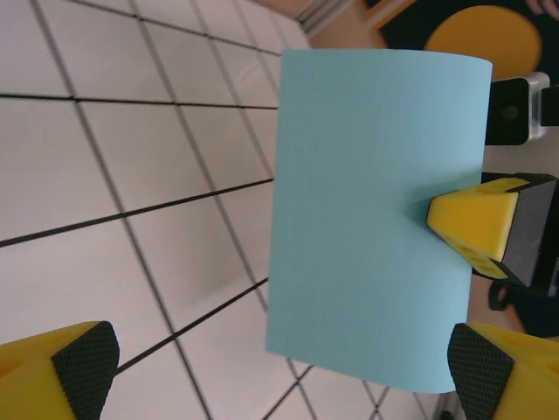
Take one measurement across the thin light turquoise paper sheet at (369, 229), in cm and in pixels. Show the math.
Physical size ≈ 18.3 cm
Opposite edges: (355, 375), (388, 49)
Apparent size = √((388 - 355)² + (375 - 49)²) = 328 px
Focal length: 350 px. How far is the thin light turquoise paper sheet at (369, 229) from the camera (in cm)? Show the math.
Depth = focal length · physical size / apparent size = 350 · 18.3 / 328 = 19.5 cm
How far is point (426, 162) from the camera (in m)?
0.18
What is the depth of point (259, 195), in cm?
39.5
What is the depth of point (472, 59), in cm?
17.8
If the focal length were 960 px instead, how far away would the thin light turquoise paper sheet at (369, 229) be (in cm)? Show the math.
Depth = focal length · physical size / apparent size = 960 · 18.3 / 328 = 53.6 cm
